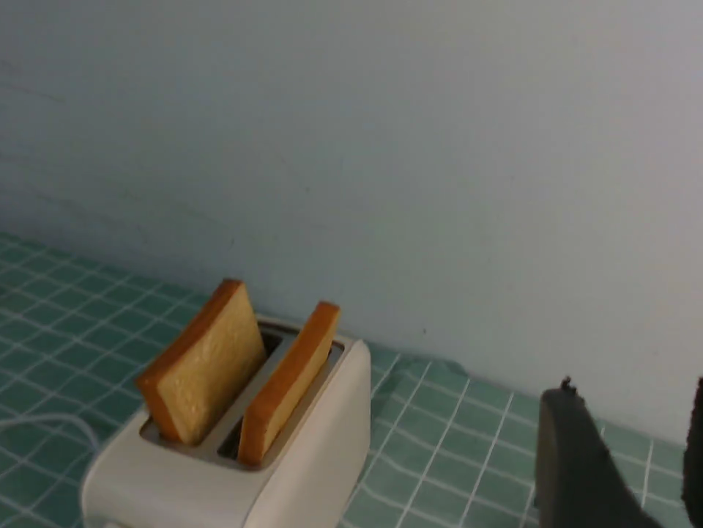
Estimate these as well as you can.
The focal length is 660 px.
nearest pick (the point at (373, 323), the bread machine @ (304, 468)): the bread machine @ (304, 468)
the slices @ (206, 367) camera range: 0.443 m
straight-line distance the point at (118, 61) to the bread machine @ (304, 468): 0.526 m
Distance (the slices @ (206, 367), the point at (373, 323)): 0.355 m
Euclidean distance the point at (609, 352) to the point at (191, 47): 0.522 m
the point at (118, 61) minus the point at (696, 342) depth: 0.141 m
